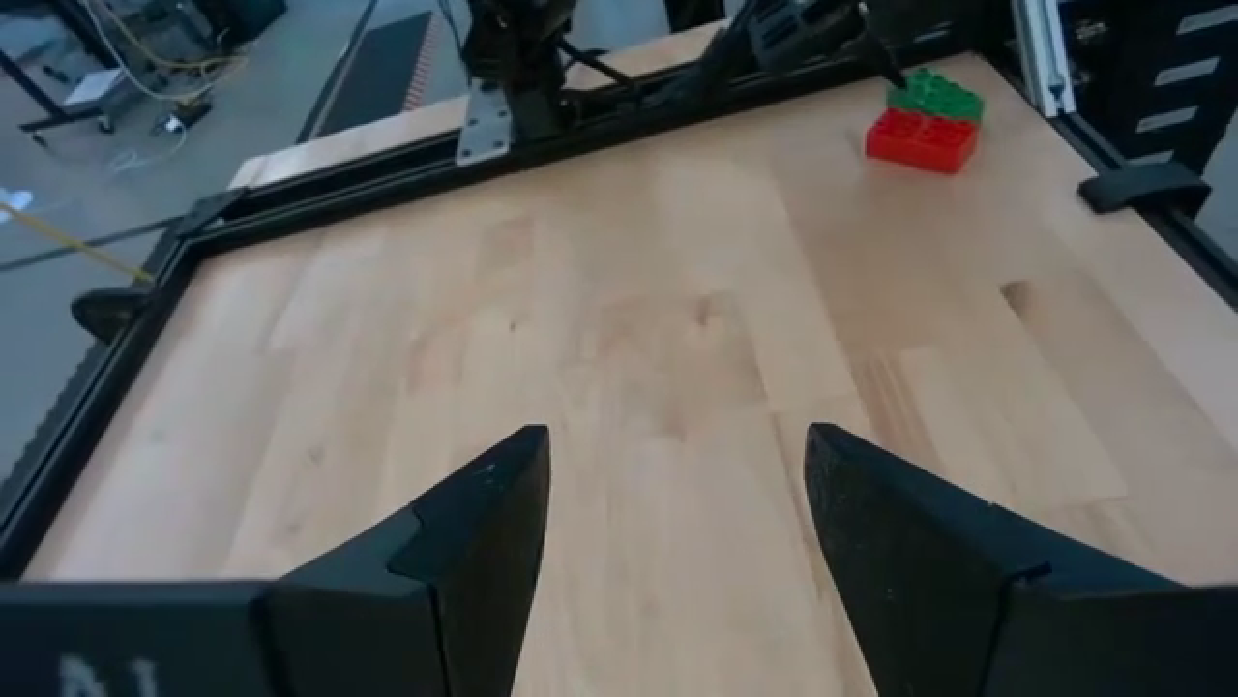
The true width of the red block near (925, 142) is 39 mm.
From the lens, the red block near (925, 142) is about 422 mm away.
A straight line from the green studded block near (935, 97) to the red block near (925, 142) would be 46 mm long.
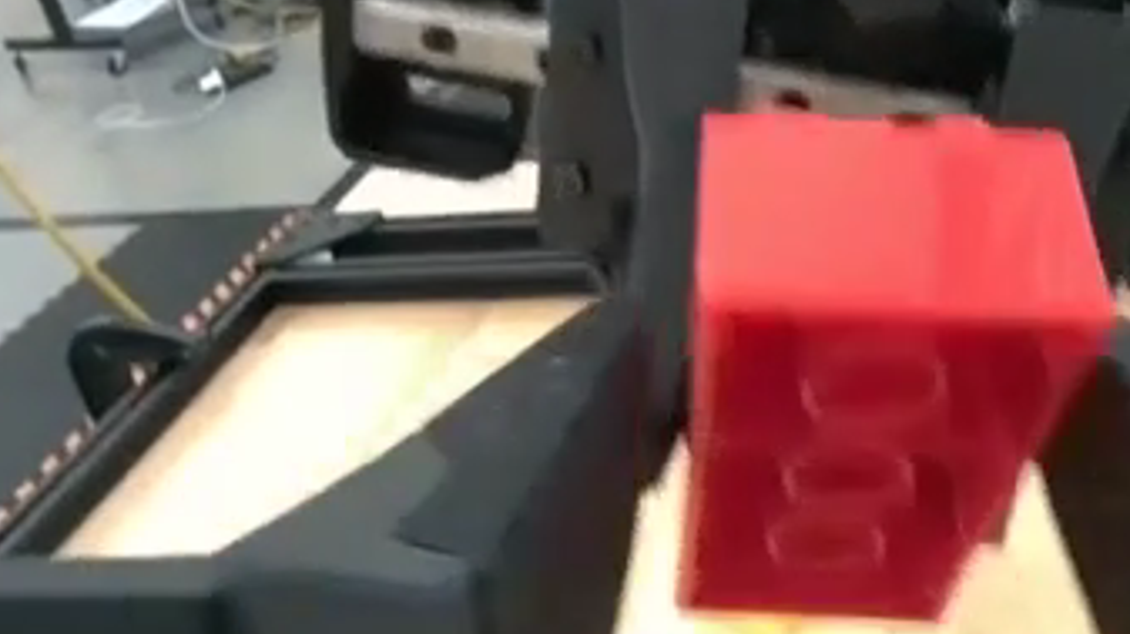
From the lens, the red block near (903, 306) is about 86 mm away.
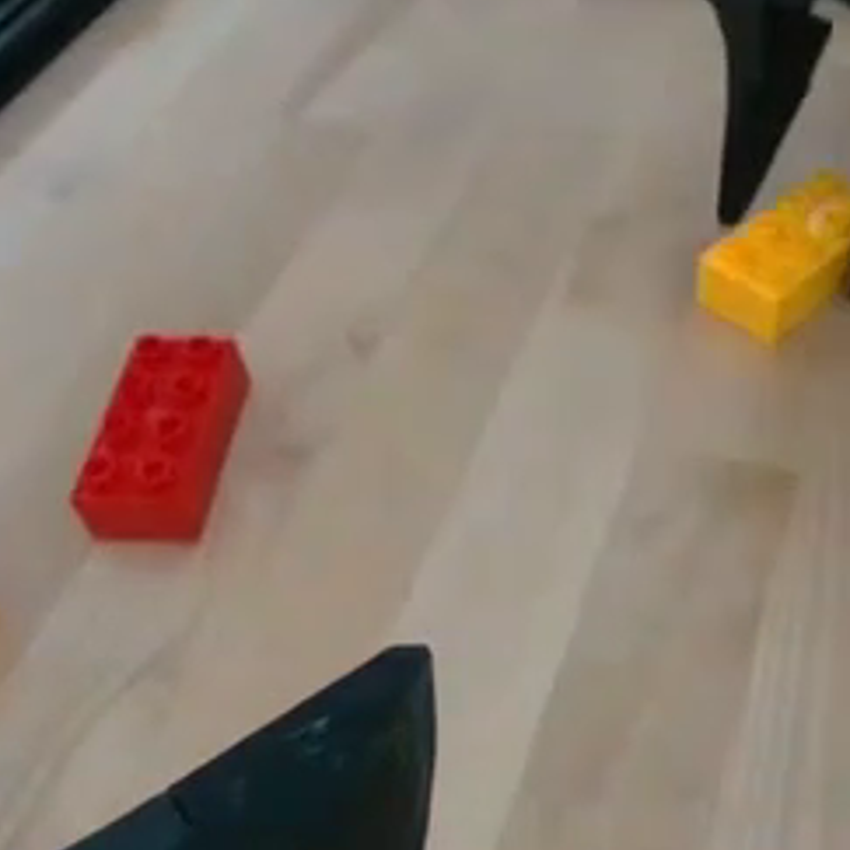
From the lens, the red block near (148, 473) is about 319 mm away.
